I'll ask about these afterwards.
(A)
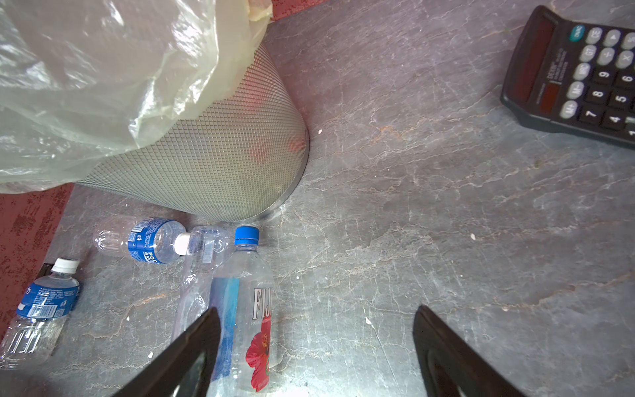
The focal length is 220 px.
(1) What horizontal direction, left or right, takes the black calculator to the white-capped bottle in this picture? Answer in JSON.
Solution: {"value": "left"}
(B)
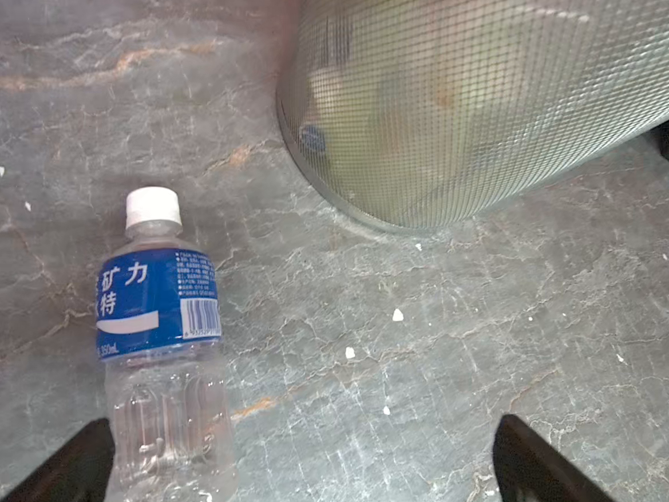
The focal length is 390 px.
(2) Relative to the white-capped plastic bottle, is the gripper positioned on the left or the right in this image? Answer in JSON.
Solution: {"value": "right"}
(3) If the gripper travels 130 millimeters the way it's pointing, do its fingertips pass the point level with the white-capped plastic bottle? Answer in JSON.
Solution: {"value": true}
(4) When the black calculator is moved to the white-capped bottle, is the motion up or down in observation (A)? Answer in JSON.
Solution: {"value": "down"}
